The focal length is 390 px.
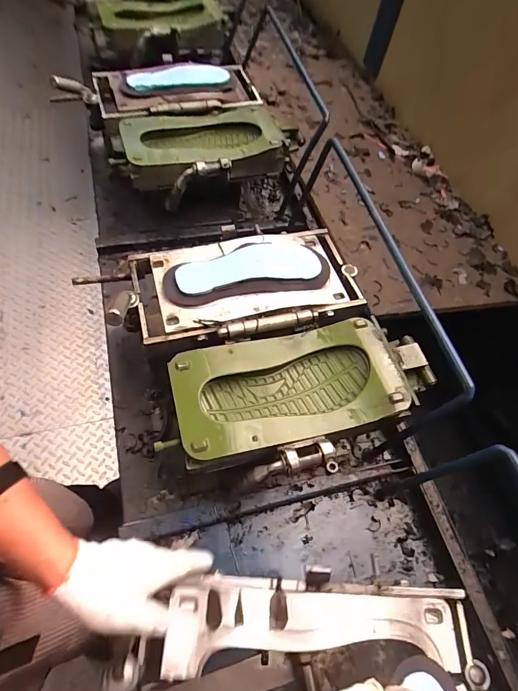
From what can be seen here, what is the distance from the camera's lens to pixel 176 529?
0.57 meters

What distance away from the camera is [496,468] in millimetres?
1292

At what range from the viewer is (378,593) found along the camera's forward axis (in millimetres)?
435

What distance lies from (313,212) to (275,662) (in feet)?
3.11

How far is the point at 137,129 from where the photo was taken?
906mm

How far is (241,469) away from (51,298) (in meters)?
1.34

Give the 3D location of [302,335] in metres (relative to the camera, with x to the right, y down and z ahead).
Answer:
(0.068, -0.014, 0.626)

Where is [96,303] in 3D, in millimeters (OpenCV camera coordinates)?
(-683, -169, 1605)

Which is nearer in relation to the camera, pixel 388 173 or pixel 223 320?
pixel 223 320

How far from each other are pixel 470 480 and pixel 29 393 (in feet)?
5.26

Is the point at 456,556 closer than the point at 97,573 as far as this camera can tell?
No

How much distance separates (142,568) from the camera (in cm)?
36.5

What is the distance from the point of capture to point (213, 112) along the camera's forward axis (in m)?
0.94

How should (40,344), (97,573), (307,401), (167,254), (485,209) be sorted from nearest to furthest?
(97,573), (307,401), (167,254), (485,209), (40,344)

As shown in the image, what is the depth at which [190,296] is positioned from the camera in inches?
24.65

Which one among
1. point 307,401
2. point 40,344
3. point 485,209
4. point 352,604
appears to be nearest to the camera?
point 352,604

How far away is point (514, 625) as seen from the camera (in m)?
1.16

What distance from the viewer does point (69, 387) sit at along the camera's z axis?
4.602 feet

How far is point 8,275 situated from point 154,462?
1.38m

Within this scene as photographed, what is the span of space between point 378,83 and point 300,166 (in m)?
1.10

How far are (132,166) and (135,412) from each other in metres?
0.50

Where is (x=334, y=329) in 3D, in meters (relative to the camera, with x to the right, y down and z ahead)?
(0.121, -0.024, 0.629)
